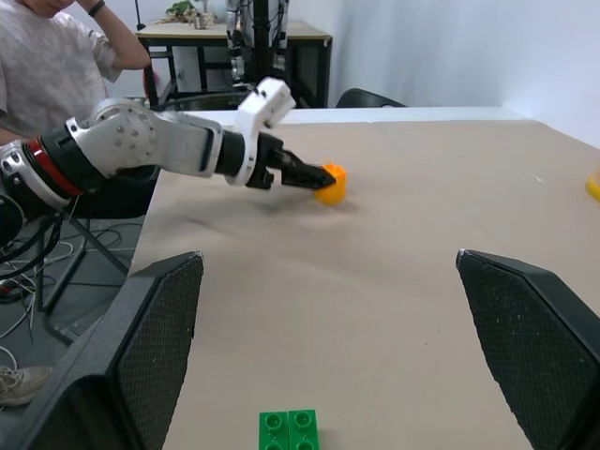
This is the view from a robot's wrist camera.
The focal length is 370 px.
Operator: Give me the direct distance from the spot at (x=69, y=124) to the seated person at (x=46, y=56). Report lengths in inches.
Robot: 32.1 in
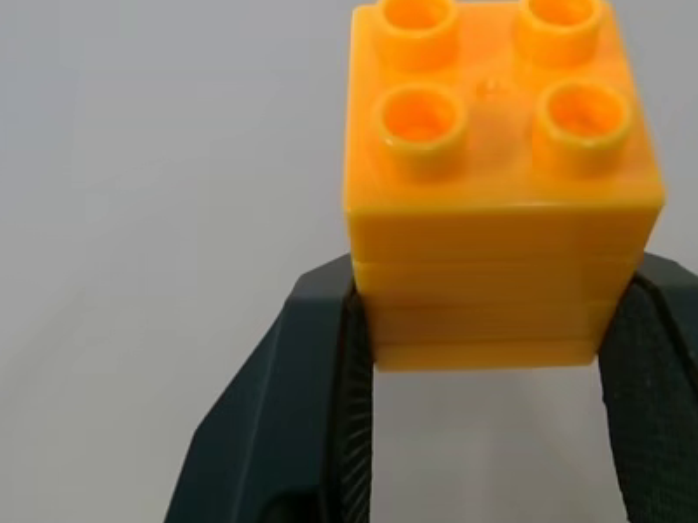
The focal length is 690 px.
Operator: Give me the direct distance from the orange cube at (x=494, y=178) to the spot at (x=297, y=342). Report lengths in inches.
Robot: 1.0 in
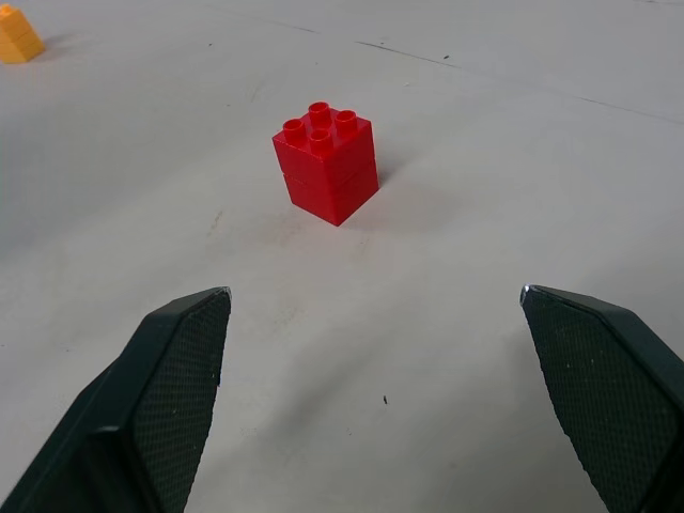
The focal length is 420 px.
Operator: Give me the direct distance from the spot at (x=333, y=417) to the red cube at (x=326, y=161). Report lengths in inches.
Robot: 3.6 in
